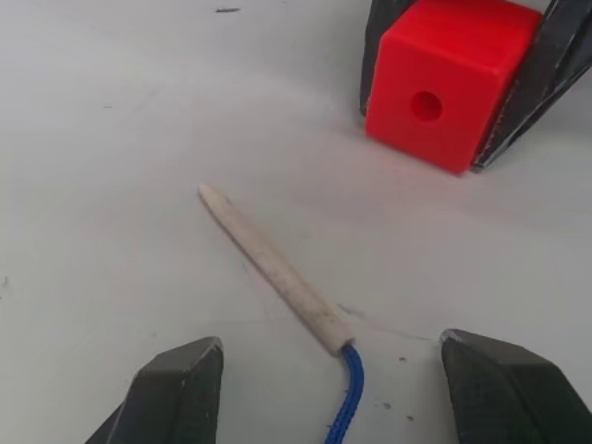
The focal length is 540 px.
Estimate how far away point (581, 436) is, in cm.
6.3
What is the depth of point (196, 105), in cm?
14.9
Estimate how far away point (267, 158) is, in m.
0.139
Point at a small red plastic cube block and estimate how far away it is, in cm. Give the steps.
Location: (452, 53)
Opposite edges: (382, 39), (503, 98)
Size in pixels = sqrt((503 - 382)^2 + (98 - 39)^2) = 135 px
Actual size ≈ 3.0 cm
Depth = focal length * actual size / size in pixels = 540 * 3.0 / 135 = 12.0 cm
